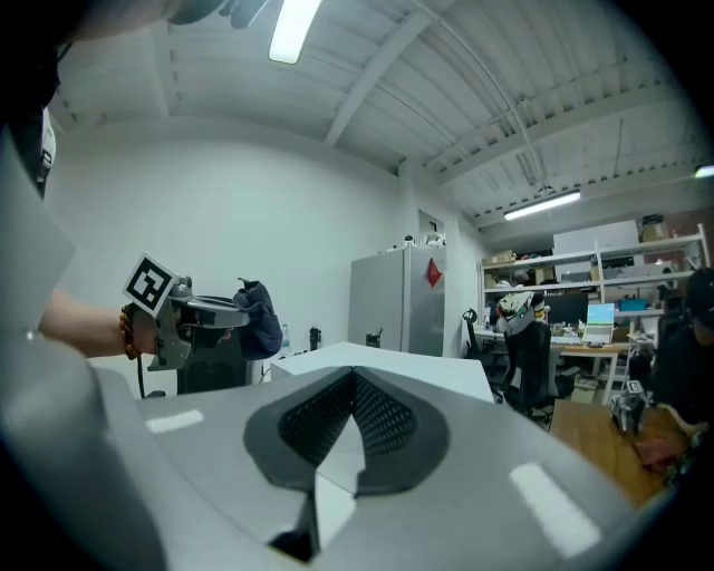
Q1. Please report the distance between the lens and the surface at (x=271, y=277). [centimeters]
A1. Roughly 113.5 centimeters from the viewpoint.

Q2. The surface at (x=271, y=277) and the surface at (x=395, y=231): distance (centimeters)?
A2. I'd say 131.5 centimeters.

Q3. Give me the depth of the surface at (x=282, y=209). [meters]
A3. Around 1.196 meters.

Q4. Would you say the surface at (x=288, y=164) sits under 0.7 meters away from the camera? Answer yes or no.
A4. no

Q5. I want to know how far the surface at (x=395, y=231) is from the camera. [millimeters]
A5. It's roughly 1757 millimeters from the lens.

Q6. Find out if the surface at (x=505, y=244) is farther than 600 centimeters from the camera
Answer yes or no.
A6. no

